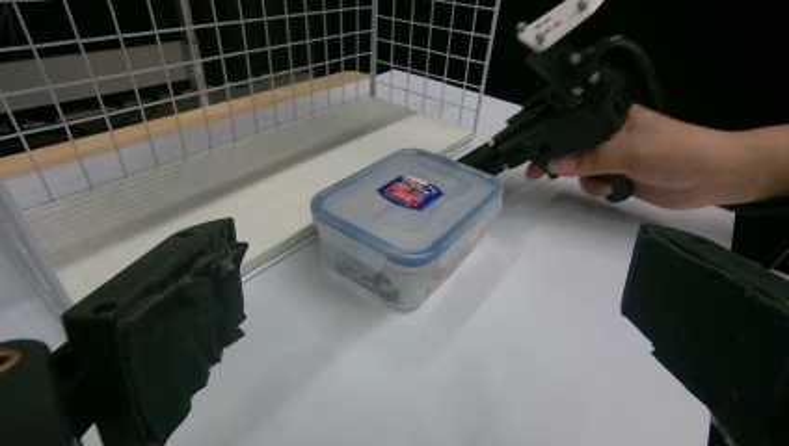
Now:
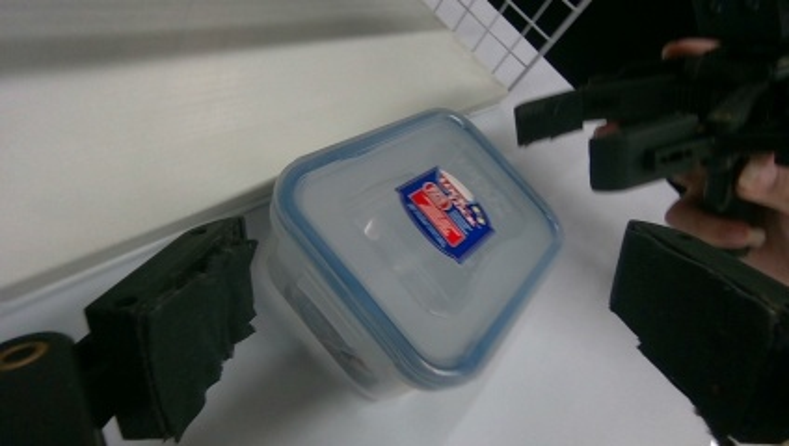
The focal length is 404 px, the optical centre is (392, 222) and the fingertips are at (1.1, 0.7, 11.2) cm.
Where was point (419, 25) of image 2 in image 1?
[397, 117]
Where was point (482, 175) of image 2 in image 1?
[434, 171]
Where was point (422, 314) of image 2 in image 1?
[400, 235]
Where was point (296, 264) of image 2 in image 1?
[331, 237]
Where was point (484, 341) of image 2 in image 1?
[443, 238]
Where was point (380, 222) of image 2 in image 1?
[369, 205]
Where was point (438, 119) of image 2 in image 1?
[400, 155]
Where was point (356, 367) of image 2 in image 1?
[384, 287]
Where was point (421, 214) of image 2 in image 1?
[393, 196]
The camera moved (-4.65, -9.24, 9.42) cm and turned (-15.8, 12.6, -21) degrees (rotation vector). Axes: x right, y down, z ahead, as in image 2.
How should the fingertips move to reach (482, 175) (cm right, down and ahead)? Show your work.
Same point in image 1: (434, 171)
Lens distortion: small
Without the rotation = (434, 171) rotated by (15.8, -12.6, 21) degrees = (384, 57)
Shift in y = 57 - 175 = -118 px
Pixels from centre = 57 - 222 = -165 px
Depth = (focal length × move down - pixels from centre × move ahead) / shift = (404 × (-9.24) - (-165) × 9.42) / (-118) = (-3732.96 - (-1554.3)) / (-118) = -2178.66 / (-118) = 18.5 cm
Right of the camera = (x - centre x) × depth / focal length = (482 - 392) × 18.5 / 404 = 4.1 cm
Down from the camera = (y - centre y) × depth / focal length = (175 - 222) × 18.5 / 404 = -2.2 cm
Offset = (right, down, depth) - fingertips = (4.1, -2.2, 18.5) - (1.1, 0.7, 11.2) = (3.0, -2.9, 7.3) cm
Would closing now pinch that exact spot? no
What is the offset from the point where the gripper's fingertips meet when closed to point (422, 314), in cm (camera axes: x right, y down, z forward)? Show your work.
Same point in image 1: (400, 235)
Lens distortion: small
Without the rotation = (400, 235) rotated by (15.8, -12.6, 21) degrees = (326, 108)
Shift in y = 108 - 314 = -206 px
Pixels from centre = 108 - 222 = -114 px
Depth = (focal length × move down - pixels from centre × move ahead) / shift = (404 × (-9.24) - (-114) × 9.42) / (-206) = (-3732.96 - (-1073.88)) / (-206) = -2659.08 / (-206) = 12.9 cm
Right of the camera = (x - centre x) × depth / focal length = (422 - 392) × 12.9 / 404 = 1.0 cm
Down from the camera = (y - centre y) × depth / focal length = (314 - 222) × 12.9 / 404 = 2.9 cm
Offset = (right, down, depth) - fingertips = (1.0, 2.9, 12.9) - (1.1, 0.7, 11.2) = (-0.1, 2.2, 1.7) cm
Would closing now pinch that exact spot? no
